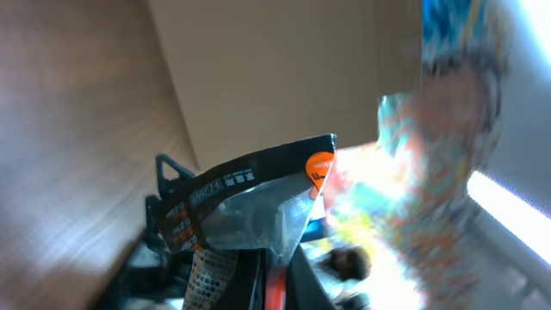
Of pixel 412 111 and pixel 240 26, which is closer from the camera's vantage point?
pixel 240 26

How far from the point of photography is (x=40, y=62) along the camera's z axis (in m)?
0.440

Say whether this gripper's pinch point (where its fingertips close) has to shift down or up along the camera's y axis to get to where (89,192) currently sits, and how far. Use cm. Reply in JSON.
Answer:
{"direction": "down", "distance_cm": 3.3}

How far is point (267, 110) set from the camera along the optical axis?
0.905 meters

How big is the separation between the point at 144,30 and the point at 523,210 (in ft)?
8.516

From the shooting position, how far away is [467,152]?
232.4 cm

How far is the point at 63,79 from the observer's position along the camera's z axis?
0.478 m

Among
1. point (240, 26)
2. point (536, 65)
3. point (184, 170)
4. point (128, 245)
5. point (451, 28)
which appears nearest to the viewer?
point (184, 170)

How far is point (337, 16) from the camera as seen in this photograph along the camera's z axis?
0.816m

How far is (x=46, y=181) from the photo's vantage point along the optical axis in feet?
1.398

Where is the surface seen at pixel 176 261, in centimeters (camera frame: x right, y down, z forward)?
(-18.9, 20.0, 52.7)

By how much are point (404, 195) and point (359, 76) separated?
79.57 inches

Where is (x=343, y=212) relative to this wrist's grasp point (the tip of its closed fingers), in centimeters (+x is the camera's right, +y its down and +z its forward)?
(63.6, 50.2, 255.1)

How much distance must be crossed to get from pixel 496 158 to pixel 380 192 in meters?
0.914

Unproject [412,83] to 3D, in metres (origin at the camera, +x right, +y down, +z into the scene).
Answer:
(0.447, -0.235, 0.908)

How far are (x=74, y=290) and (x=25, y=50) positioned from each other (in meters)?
0.385

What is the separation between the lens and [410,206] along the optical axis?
2601mm

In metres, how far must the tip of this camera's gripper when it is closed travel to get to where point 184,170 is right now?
0.403

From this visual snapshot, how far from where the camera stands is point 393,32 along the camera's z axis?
33.19 inches

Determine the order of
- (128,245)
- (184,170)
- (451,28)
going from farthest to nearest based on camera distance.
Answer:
1. (451,28)
2. (128,245)
3. (184,170)

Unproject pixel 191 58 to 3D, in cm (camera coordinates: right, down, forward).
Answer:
(-26.0, -29.8, 85.7)

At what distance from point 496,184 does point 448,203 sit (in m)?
0.445

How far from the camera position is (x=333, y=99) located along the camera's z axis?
0.903 m

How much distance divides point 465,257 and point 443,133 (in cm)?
127.4

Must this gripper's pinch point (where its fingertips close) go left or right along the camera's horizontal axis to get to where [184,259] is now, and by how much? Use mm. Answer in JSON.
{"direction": "left", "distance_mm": 171}

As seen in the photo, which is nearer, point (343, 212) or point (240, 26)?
point (240, 26)

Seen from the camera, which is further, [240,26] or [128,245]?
[240,26]
